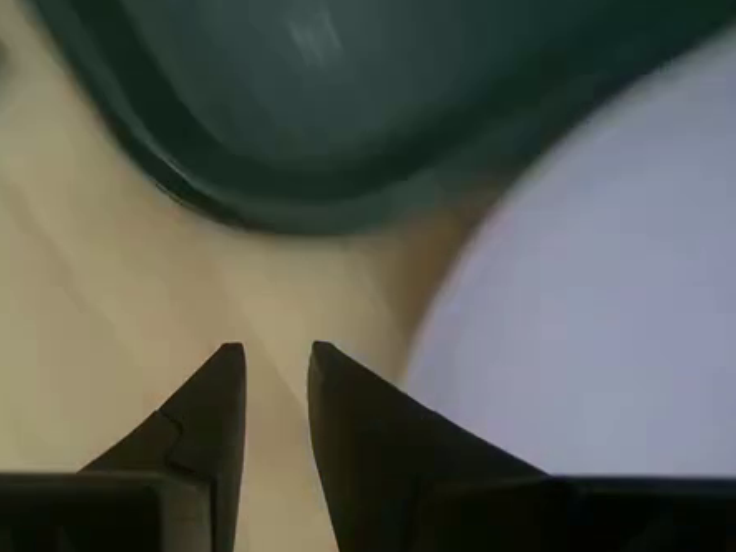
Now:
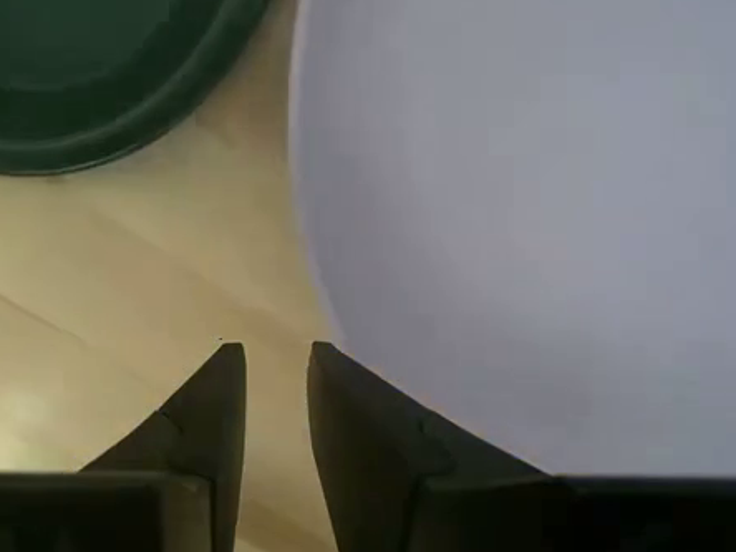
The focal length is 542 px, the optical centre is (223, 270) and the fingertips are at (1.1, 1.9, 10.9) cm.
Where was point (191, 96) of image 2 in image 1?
[362, 223]
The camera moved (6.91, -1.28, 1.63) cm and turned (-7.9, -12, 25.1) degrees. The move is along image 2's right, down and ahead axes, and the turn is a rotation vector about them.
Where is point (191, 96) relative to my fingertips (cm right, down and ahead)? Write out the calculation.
Match in image 1: (362, 223)
Lens distortion: small
With the camera's turn undone = (362, 223) rotated by (7.9, 12, -25.1) degrees = (439, 55)
Disparity in x = 439 − 191 = 248 px
Pixels from centre = 439 − 223 = 216 px
Depth = (focal length × move right − pixels from centre × move ahead) / disparity = (542 × 6.91 − 216 × 1.63) / 248 = (3745.22 − 352.08) / 248 = 3393.14 / 248 = 13.7 cm
Right of the camera = (x − centre x) × depth / focal length = (191 − 223) × 13.7 / 542 = -0.8 cm
Down from the camera = (y − centre y) × depth / focal length = (96 − 270) × 13.7 / 542 = -4.4 cm
Offset = (right, down, depth) − fingertips = (-0.8, -4.4, 13.7) − (1.1, 1.9, 10.9) = (-1.9, -6.3, 2.8) cm
Between the fingers? no
